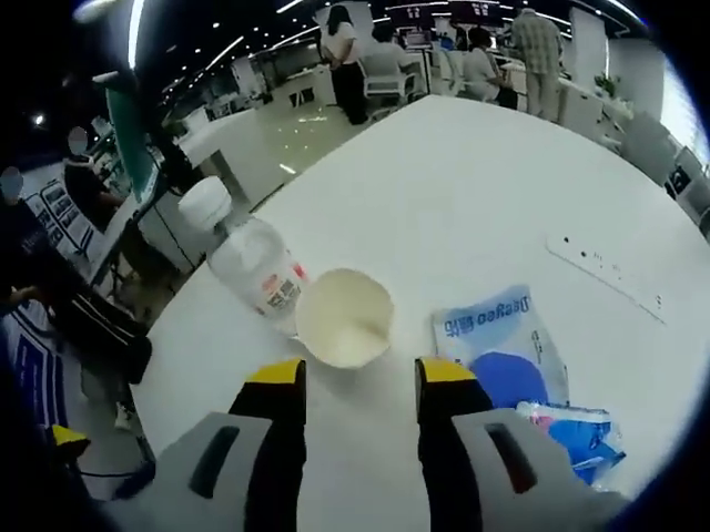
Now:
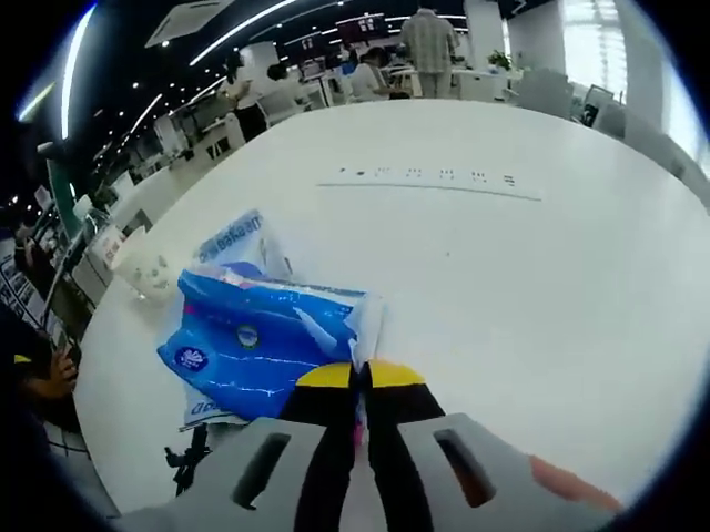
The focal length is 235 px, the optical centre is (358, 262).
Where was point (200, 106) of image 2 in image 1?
[281, 53]
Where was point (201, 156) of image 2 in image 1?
[281, 102]
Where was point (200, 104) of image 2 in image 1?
[281, 51]
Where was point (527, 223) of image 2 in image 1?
[658, 350]
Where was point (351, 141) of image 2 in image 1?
[548, 183]
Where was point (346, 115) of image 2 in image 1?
[511, 126]
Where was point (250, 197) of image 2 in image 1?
[466, 228]
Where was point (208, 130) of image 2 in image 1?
[291, 78]
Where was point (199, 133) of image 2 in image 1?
[278, 79]
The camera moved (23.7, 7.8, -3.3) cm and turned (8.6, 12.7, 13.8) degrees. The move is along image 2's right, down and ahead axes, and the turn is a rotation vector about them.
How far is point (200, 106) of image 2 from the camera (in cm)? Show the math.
In image 1: (281, 53)
Lens distortion: too large to triangulate
Depth ≈ 356.2 cm
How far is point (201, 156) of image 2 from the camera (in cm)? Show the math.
In image 1: (281, 102)
Lens distortion: too large to triangulate
Depth ≈ 411.6 cm
